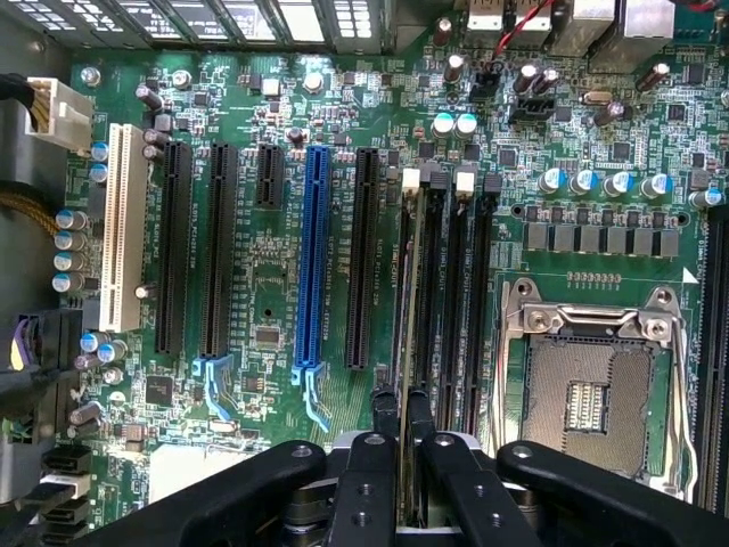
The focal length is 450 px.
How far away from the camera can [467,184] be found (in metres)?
0.168

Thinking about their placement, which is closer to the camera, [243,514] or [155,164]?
[243,514]

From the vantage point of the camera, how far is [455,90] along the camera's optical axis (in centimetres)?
18.7

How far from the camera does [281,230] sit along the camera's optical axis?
193 millimetres

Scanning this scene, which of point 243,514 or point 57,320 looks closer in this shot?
point 243,514

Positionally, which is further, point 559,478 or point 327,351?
point 327,351

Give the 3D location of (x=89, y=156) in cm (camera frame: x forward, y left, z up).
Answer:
(19.7, 12.2, 5.4)

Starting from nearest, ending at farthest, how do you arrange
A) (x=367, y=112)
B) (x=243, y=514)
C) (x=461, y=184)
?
(x=243, y=514)
(x=461, y=184)
(x=367, y=112)

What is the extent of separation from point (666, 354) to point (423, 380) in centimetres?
10.0

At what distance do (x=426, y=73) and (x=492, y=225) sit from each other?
70 mm

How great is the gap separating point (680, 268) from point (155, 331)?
21.8 centimetres

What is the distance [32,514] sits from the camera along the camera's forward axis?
0.588 ft

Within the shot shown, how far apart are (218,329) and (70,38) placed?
5.51 inches

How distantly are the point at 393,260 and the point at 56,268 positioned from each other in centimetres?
15.0

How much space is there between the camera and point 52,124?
174 mm

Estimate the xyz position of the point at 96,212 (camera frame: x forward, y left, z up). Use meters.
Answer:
(0.193, 0.116, 0.029)

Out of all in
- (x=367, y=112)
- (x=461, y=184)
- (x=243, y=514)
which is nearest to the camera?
(x=243, y=514)

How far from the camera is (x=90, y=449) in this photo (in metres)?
0.199

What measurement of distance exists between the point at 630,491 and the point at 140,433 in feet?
0.619

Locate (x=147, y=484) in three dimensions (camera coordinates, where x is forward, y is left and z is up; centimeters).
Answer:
(19.8, 9.6, -9.2)

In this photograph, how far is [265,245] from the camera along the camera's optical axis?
19.3cm

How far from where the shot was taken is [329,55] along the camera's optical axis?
191mm

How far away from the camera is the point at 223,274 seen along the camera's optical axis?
0.190 metres
